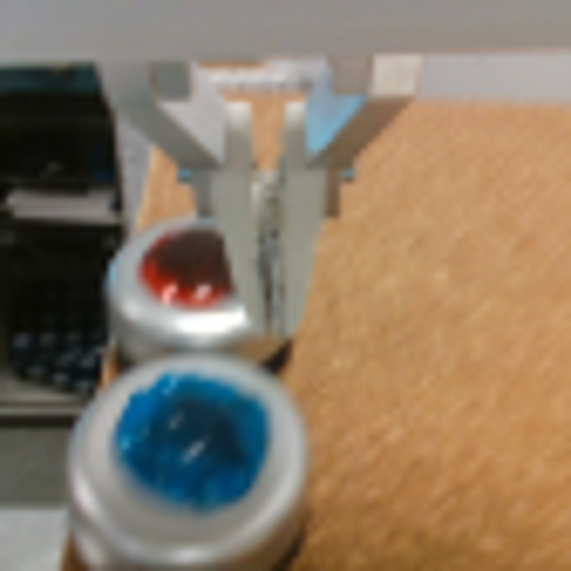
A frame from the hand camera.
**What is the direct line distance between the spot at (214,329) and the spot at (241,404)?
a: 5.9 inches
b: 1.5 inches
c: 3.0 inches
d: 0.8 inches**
b

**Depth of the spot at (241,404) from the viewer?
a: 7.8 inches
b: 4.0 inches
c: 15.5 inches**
a

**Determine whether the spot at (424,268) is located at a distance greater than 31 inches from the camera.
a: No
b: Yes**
a

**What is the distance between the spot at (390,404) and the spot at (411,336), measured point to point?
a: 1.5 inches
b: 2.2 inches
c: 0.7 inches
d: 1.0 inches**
a

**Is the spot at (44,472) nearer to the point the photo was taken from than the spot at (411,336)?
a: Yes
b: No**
b

